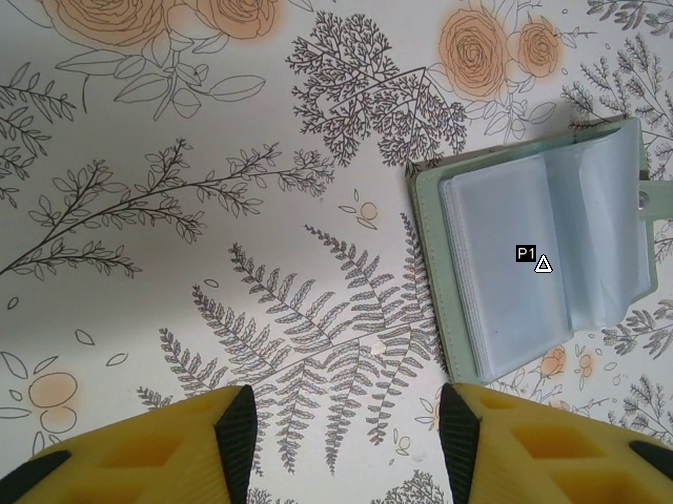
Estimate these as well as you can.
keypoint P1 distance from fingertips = 14.2cm.
